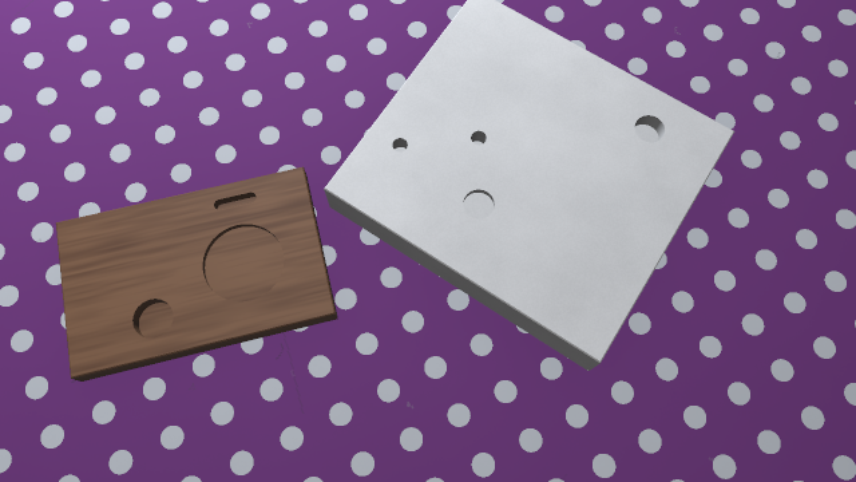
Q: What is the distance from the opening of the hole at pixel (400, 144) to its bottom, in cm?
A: 0.8 cm
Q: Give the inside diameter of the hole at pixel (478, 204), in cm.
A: 1.3 cm
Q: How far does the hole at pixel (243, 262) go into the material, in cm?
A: 0.3 cm
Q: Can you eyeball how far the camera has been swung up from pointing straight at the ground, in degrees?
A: 18 degrees
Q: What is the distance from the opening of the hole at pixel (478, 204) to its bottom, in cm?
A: 0.3 cm
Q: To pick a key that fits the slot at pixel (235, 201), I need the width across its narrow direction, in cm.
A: 0.5 cm
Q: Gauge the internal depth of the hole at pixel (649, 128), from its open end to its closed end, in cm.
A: 0.8 cm
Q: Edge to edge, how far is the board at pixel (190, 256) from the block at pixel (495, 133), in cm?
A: 0.7 cm
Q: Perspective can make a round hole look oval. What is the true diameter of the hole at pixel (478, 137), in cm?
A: 0.6 cm
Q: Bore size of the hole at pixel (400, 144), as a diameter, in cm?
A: 0.6 cm
